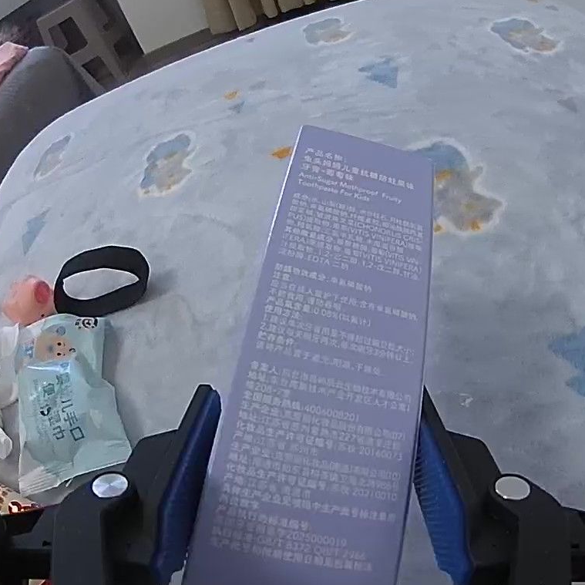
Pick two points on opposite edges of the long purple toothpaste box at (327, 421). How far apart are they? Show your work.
Real size: about 4.2 cm
Edge pixels: (226, 401), (418, 439)
Apparent size = sqrt((418 - 226)^2 + (439 - 401)^2) = 196 px
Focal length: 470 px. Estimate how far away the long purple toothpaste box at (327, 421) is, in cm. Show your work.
Depth = focal length * real size / apparent size = 470 * 4.2 / 196 = 10.1 cm
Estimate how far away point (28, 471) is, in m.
0.204
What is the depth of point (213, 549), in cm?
7.9
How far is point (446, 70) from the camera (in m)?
0.354
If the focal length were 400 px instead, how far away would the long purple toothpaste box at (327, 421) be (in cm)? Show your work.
Depth = focal length * real size / apparent size = 400 * 4.2 / 196 = 8.6 cm
